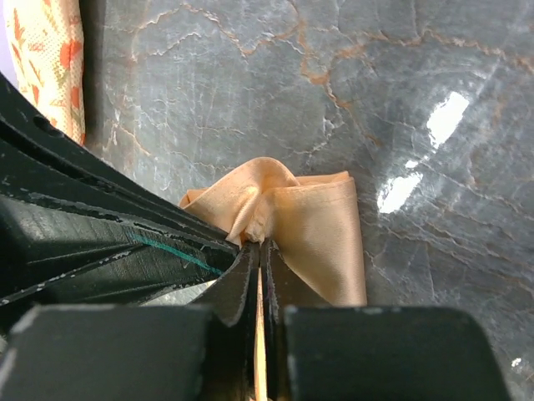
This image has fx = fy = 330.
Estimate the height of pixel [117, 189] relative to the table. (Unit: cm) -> 7.6
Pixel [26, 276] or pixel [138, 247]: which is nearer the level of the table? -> pixel [138, 247]
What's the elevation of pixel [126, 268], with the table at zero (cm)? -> 7.7
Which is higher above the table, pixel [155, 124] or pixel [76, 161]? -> pixel [76, 161]
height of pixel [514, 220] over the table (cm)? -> 0.0
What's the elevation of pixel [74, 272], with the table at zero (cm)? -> 9.2
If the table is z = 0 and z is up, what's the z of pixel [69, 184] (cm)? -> 9.1
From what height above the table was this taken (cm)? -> 11.6
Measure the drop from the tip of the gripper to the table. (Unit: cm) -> 1.9
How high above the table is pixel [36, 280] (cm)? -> 10.1
